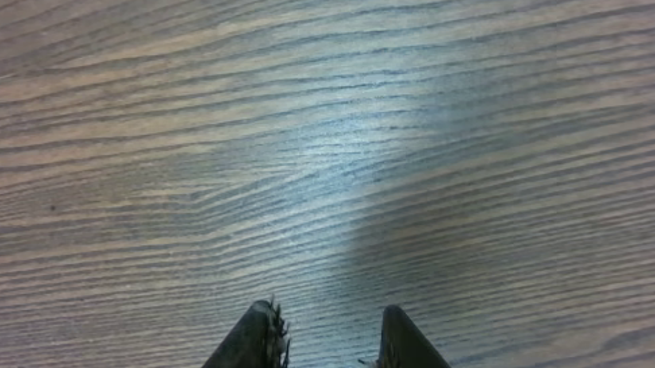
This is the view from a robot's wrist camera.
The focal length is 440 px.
Question: the depth at the surface at (312,197)? Report lengths in centimetres.
Answer: 20 centimeters.

Question: Range to the surface at (604,184)? Report lengths in centimetres.
Answer: 18 centimeters.

Question: Report the depth value at the surface at (201,166). Report lengths in centimetres.
Answer: 20 centimeters.

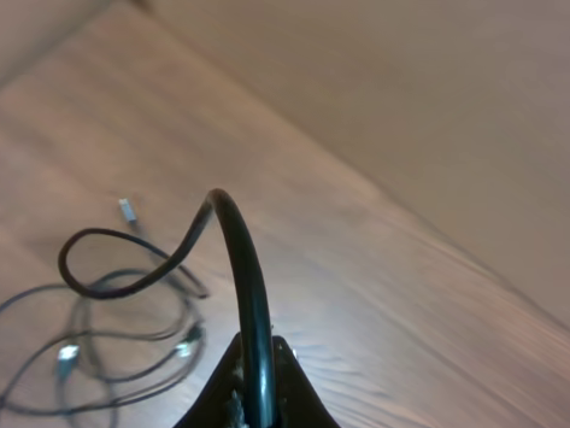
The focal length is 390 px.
Question: the depth at the surface at (209,115)? Report lengths in centimetres.
Answer: 58 centimeters.

Question: Range to the surface at (266,393)? Report lengths in centimetres.
Answer: 7 centimeters.

Question: Report the depth value at the surface at (223,76). Report lengths in centimetres.
Answer: 61 centimeters.

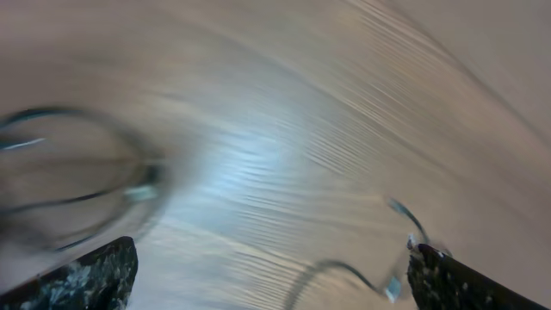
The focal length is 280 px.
Question: the depth at the surface at (72,129)? Report lengths in centimetres.
Answer: 26 centimeters.

Question: Range to the surface at (459,170)? Report lengths in centimetres.
Answer: 47 centimeters.

Question: Report the depth value at the surface at (534,149). Report lengths in centimetres.
Answer: 55 centimeters.

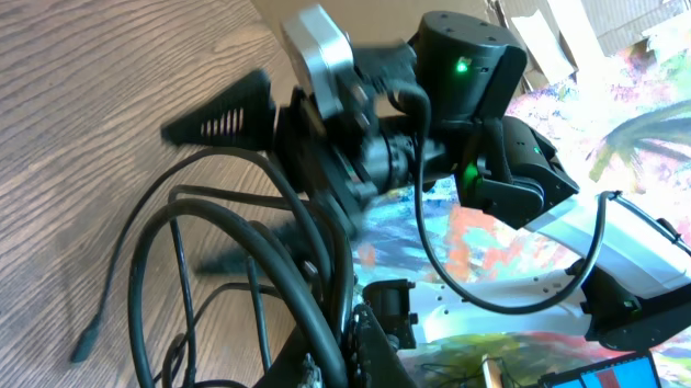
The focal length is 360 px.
Question: the depth at the surface at (394,305)? Report lengths in centimetres.
Answer: 44 centimeters.

Question: Range to the surface at (37,315)? Report lengths in centimetres.
Answer: 27 centimeters.

Question: Report the depth value at the surface at (608,247). Report lengths in centimetres.
Answer: 33 centimeters.

